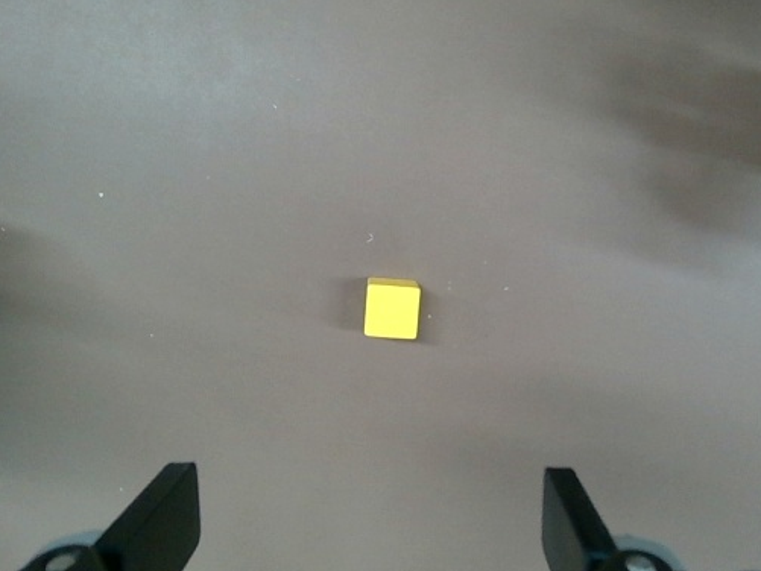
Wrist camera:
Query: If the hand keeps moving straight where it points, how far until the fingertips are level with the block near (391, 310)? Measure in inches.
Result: Looks like 15.2 in.
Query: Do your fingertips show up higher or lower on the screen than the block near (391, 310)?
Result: The fingertips are lower in the 2D image.
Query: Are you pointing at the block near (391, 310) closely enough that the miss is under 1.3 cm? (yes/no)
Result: No
